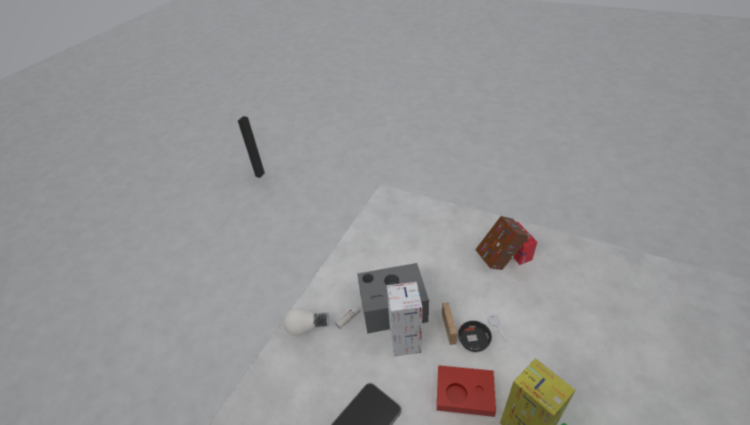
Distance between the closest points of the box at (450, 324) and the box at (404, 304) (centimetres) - 5.0 centimeters
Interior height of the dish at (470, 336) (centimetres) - 1.3 centimeters
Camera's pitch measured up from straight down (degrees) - 47°
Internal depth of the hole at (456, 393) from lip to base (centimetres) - 1.1 centimeters
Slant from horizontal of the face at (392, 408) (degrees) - 0°
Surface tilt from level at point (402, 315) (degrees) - 90°
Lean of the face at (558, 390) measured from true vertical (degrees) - 90°
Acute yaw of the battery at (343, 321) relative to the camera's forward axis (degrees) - 48°
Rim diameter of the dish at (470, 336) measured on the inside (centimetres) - 5.3 centimeters
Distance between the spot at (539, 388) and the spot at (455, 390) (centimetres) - 16.9 centimeters
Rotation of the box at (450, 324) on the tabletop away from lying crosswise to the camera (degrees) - 84°
